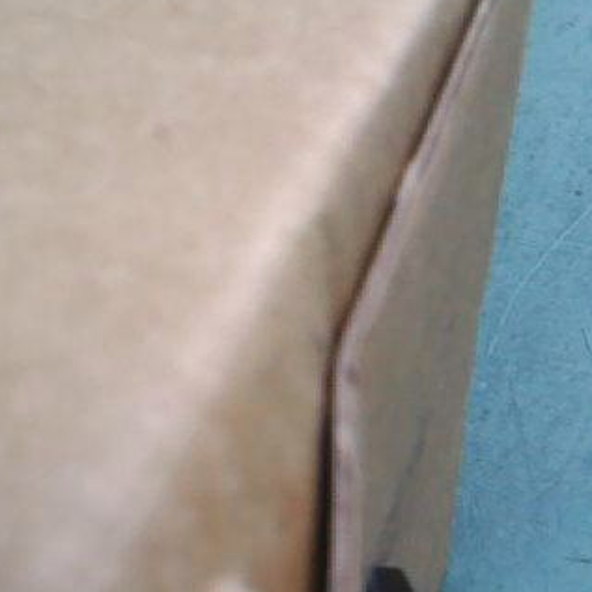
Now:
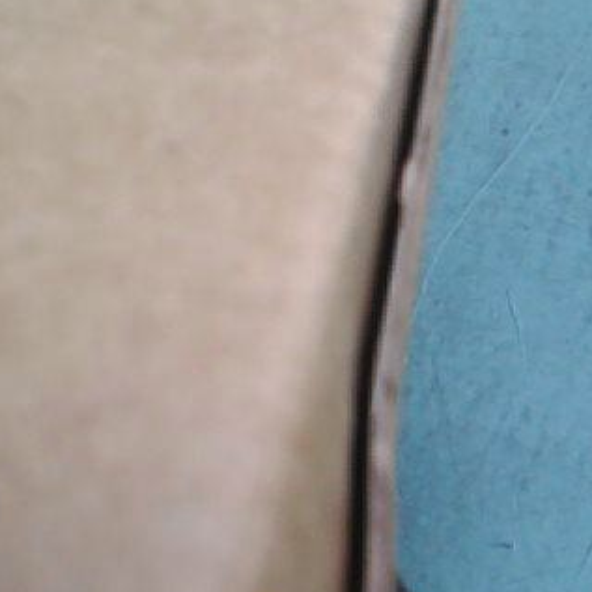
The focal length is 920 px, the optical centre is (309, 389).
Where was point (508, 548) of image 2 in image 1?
[588, 563]
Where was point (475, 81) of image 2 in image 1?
[551, 153]
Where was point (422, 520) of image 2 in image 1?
[500, 532]
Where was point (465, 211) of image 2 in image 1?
[543, 259]
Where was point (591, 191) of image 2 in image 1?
out of view
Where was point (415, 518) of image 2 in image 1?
[493, 530]
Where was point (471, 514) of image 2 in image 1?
[549, 529]
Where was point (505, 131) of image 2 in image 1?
[579, 193]
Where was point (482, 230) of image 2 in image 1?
[559, 275]
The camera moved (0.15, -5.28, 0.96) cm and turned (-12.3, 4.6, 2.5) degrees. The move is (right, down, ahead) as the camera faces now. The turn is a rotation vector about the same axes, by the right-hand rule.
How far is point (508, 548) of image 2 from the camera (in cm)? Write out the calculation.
In image 1: (588, 563)
Lens distortion: small
Without the rotation = (588, 563) rotated by (12.3, -4.6, -2.5) degrees = (508, 352)
Shift in y = 352 - 548 = -196 px
Pixels from centre = 352 - 389 = -37 px
Depth = (focal length · move down - pixels from centre · move ahead) / shift = (920 · (-5.28) - (-37) · 0.96) / (-196) = (-4857.6 - (-35.52)) / (-196) = -4822.08 / (-196) = 24.6 cm
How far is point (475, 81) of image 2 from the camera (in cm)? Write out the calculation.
In image 1: (551, 153)
Lens distortion: small
Without the rotation = (551, 153) rotated by (12.3, -4.6, -2.5) degrees = (475, -77)
Shift in y = -77 - 81 = -158 px
Pixels from centre = -77 - 389 = -466 px
Depth = (focal length · move down - pixels from centre · move ahead) / shift = (920 · (-5.28) - (-466) · 0.96) / (-158) = (-4857.6 - (-447.36)) / (-158) = -4410.24 / (-158) = 27.9 cm
